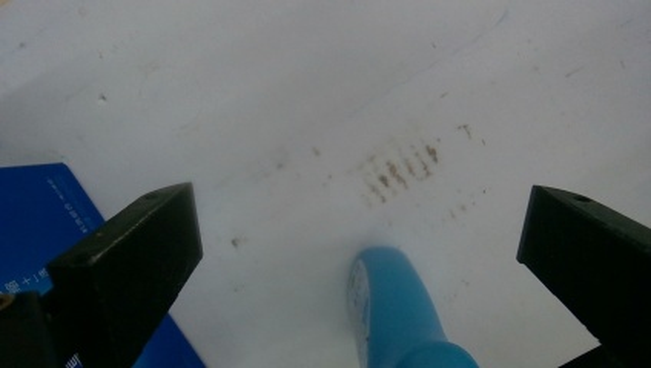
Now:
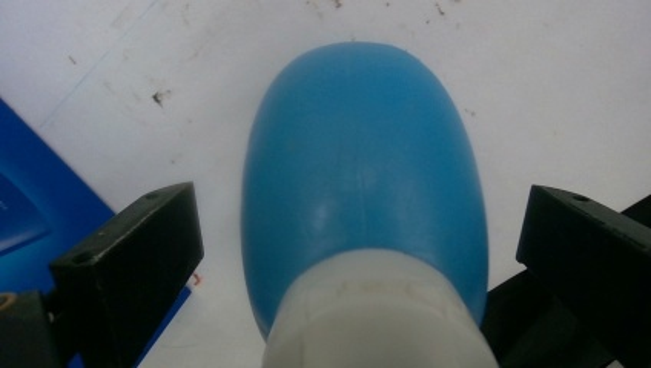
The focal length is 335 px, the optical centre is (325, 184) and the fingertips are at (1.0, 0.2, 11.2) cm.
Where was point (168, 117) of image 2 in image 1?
[239, 257]
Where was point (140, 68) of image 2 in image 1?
[226, 219]
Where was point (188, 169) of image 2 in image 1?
[246, 296]
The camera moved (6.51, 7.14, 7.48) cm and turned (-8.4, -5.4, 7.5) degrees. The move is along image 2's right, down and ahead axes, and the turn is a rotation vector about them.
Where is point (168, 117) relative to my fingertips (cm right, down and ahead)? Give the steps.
In image 1: (239, 257)
Lens distortion: small
Without the rotation = (239, 257) rotated by (8.4, 5.4, -7.5) degrees = (280, 214)
Disparity in x = 280 - 168 = 112 px
Pixels from centre = 280 - 325 = -45 px
Depth = (focal length * move right - pixels from centre * move ahead) / disparity = (335 * 6.51 - (-45) * 7.48) / 112 = (2180.85 - (-336.6)) / 112 = 2517.45 / 112 = 22.5 cm
Right of the camera: about -10.7 cm
Down from the camera: about -4.6 cm
From the fingertips = (right, down, depth) - fingertips = (-10.7, -4.6, 22.5) - (1.0, 0.2, 11.2) = (-11.7, -4.8, 11.3) cm
Is that point where the fingertips would close? no
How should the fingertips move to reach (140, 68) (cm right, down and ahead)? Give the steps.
In image 1: (226, 219)
Lens distortion: small
Without the rotation = (226, 219) rotated by (8.4, 5.4, -7.5) degrees = (262, 180)
Disparity in x = 262 - 140 = 122 px
Pixels from centre = 262 - 325 = -63 px
Depth = (focal length * move right - pixels from centre * move ahead) / disparity = (335 * 6.51 - (-63) * 7.48) / 122 = (2180.85 - (-471.24)) / 122 = 2652.09 / 122 = 21.7 cm
Right of the camera = (x - centre x) * depth / focal length = (140 - 325) * 21.7 / 335 = -12.0 cm
Down from the camera = (y - centre y) * depth / focal length = (68 - 184) * 21.7 / 335 = -7.5 cm
From the fingertips = (right, down, depth) - fingertips = (-12.0, -7.5, 21.7) - (1.0, 0.2, 11.2) = (-13.0, -7.7, 10.5) cm
Is that point where the fingertips would close? no
